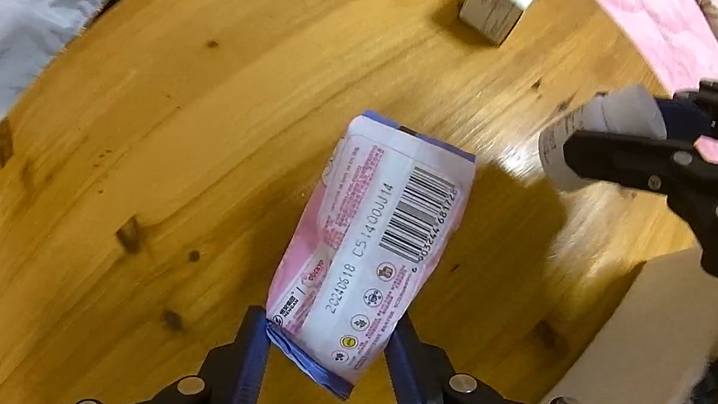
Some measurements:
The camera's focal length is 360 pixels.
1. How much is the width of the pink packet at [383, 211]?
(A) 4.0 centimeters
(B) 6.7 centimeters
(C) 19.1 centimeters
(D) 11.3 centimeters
A
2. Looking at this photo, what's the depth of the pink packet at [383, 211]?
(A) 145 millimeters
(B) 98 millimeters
B
